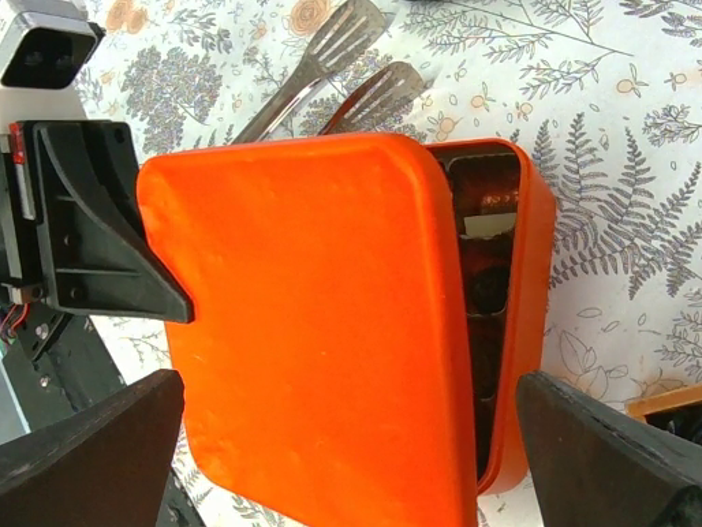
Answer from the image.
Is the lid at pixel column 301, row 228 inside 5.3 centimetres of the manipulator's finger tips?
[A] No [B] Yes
[A] No

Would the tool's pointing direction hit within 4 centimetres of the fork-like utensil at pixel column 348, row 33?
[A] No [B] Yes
[A] No

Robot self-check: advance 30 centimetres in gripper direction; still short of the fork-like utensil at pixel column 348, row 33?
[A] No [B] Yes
[B] Yes

